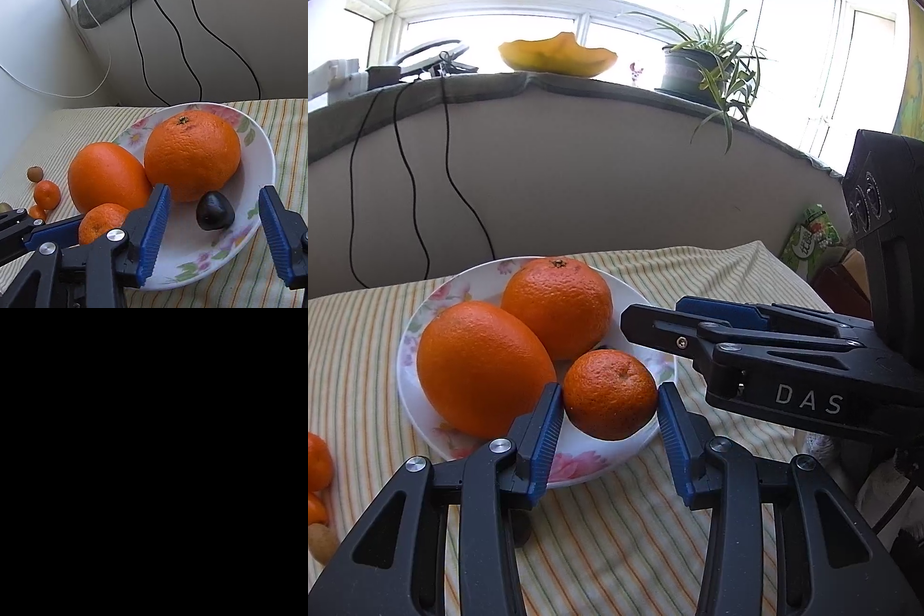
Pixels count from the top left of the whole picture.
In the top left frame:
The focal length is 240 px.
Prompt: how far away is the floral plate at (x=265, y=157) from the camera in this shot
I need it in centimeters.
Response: around 15.1 centimeters

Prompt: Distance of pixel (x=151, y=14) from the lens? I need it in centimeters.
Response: around 37.1 centimeters

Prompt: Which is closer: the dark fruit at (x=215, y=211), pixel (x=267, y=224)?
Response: pixel (x=267, y=224)

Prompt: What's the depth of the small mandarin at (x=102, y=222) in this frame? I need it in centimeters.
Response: around 12.2 centimeters

